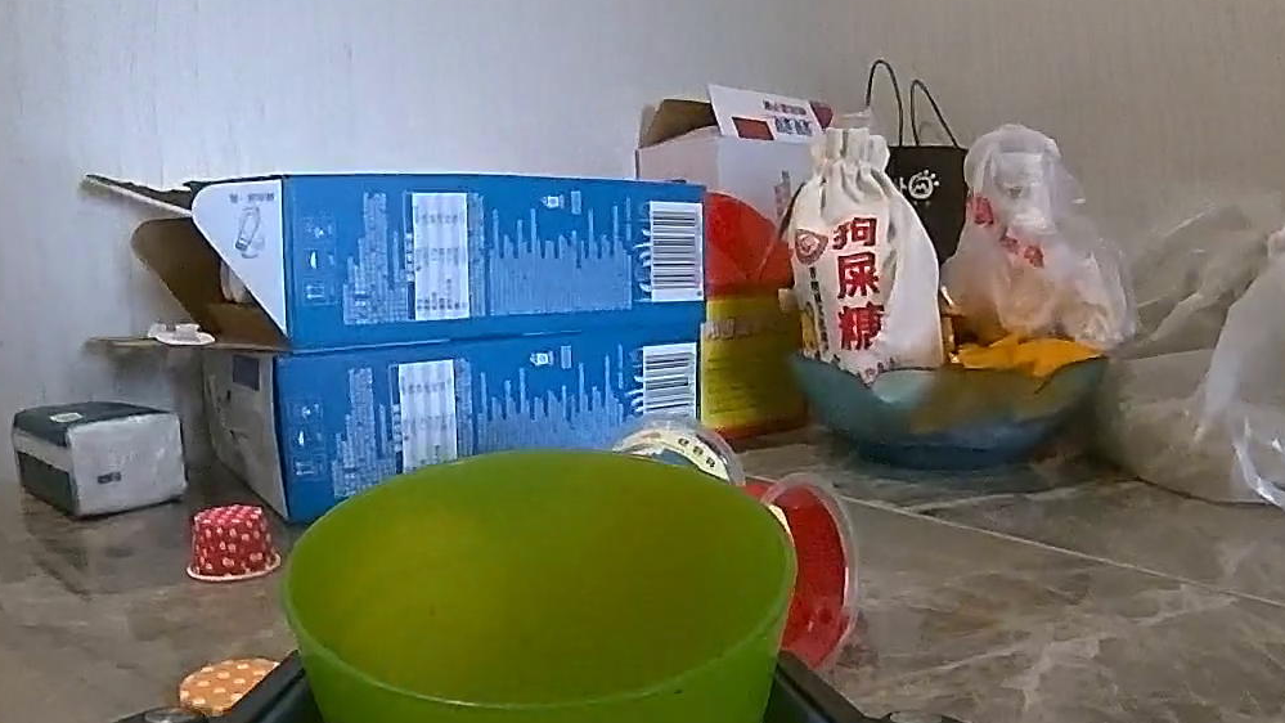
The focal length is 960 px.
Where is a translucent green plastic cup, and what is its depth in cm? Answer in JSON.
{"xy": [537, 643], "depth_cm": 16.8}
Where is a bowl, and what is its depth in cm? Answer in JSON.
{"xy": [922, 417], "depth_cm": 60.5}
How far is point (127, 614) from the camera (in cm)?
42.5
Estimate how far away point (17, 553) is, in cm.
52.2
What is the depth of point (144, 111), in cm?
71.6
